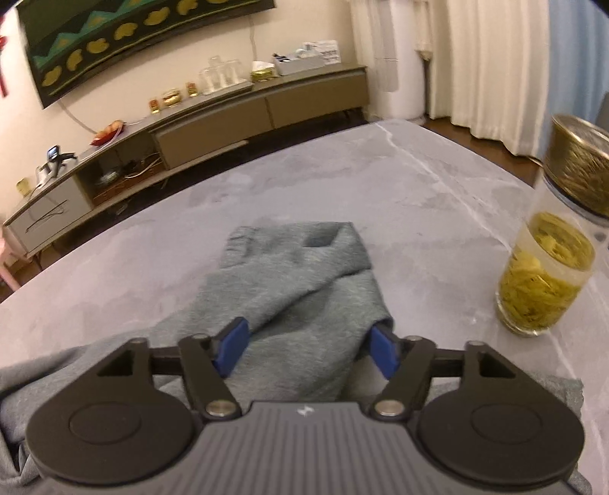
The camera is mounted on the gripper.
camera to the surface at 443,110 distance pls
(A) 1.57 m (B) 5.24 m (C) 2.86 m (D) 9.58 m
Answer: (A)
camera to the surface at 427,154 distance pls
(A) 0.24 m (B) 0.39 m
Answer: (B)
camera to the surface at 433,242 distance pls
(A) 0.03 m (B) 0.27 m (C) 0.06 m (D) 0.13 m
Answer: (B)
camera to the surface at 126,288 distance pls
(A) 0.30 m (B) 0.50 m
Answer: (A)
camera to the surface at 412,117 distance pls
(A) 0.98 m (B) 2.49 m (C) 1.56 m
Answer: (C)
